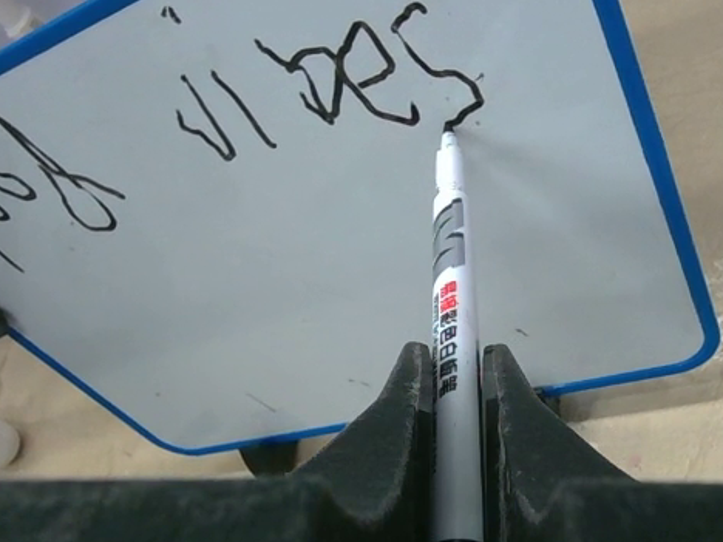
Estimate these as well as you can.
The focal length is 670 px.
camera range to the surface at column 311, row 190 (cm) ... 23.1
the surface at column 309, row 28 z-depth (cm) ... 19.3
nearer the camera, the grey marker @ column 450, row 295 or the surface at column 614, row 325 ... grey marker @ column 450, row 295
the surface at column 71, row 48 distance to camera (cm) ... 21.7
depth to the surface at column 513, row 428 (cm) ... 9.2
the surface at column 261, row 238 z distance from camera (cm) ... 25.3
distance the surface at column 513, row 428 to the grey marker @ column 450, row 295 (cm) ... 5.8
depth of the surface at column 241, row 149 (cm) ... 22.7
